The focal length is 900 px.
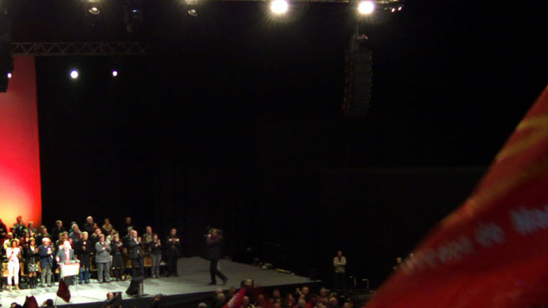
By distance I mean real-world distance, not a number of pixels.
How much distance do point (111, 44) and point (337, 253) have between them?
23.3 ft

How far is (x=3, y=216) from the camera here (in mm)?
20824

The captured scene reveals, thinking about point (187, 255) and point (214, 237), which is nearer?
point (214, 237)

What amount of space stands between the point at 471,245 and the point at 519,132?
713 millimetres

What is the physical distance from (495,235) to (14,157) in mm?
17799

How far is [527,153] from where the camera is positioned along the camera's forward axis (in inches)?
195

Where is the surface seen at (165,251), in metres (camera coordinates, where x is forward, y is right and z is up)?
(20.33, -2.47, -2.23)

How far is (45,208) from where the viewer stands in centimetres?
2163

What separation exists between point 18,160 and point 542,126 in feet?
58.0

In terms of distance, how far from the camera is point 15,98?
21.2 meters

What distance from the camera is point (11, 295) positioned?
17.4 meters

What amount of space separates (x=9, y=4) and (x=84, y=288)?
234 inches

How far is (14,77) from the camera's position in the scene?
2115 cm

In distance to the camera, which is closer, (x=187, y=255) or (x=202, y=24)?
(x=202, y=24)

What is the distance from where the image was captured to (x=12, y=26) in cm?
1932

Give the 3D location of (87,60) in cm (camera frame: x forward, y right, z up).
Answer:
(2185, -457, 232)

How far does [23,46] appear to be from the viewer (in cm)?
2065

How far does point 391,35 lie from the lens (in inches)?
668

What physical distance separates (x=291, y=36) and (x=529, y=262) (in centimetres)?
1338

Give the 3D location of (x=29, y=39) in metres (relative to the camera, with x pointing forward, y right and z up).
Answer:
(20.37, -5.64, 2.67)
